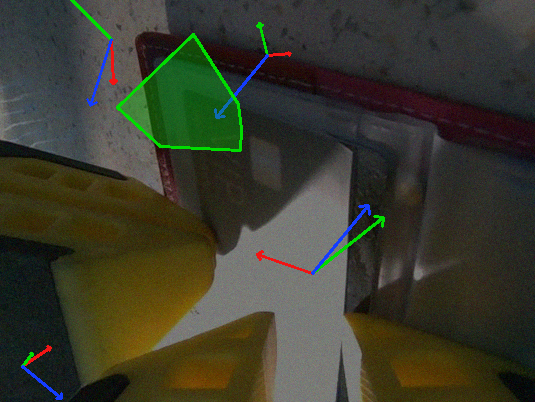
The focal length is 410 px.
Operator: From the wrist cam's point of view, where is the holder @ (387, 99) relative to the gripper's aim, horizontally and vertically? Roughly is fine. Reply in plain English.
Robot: 12mm right and 55mm up.
